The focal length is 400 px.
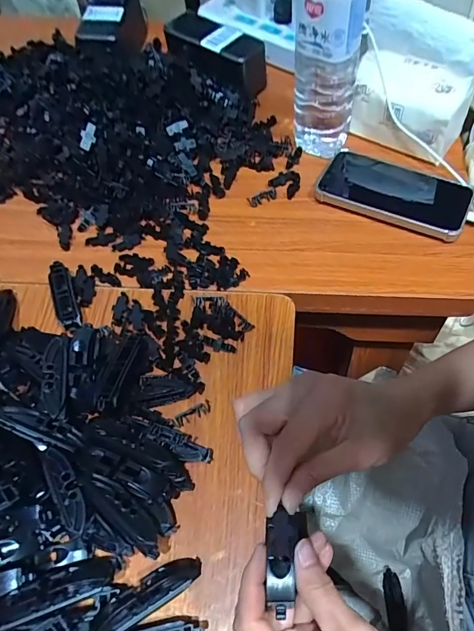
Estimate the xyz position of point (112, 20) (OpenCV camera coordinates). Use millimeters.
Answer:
(-142, -347, 641)

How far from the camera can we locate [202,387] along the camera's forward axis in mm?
365

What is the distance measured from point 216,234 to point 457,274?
260mm

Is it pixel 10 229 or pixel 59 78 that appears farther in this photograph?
pixel 59 78

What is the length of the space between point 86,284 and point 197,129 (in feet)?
0.79

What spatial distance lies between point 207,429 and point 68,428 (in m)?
0.11

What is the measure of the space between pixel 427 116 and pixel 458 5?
0.16 meters

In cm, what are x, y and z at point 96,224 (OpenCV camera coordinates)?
(-14.3, -8.5, 49.9)

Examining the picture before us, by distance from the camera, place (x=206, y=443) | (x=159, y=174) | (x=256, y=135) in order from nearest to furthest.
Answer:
1. (x=206, y=443)
2. (x=159, y=174)
3. (x=256, y=135)

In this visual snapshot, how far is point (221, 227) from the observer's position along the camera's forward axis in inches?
19.15

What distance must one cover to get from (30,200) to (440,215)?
532mm

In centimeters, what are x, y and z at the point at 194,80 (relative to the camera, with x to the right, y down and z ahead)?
(-4.1, -26.7, 58.7)

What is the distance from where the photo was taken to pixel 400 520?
41.5 centimetres

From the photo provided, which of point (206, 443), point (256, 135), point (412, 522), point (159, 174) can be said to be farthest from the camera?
point (256, 135)

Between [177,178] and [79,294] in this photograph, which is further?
[177,178]

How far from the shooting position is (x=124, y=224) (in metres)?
0.49

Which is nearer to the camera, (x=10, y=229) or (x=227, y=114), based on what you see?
(x=10, y=229)

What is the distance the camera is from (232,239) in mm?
475

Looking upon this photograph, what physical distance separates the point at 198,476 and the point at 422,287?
0.29 meters

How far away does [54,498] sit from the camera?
0.29 metres

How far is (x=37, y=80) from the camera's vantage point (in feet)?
1.98

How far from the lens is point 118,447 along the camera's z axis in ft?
1.00

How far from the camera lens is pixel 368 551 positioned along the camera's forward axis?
0.48 metres
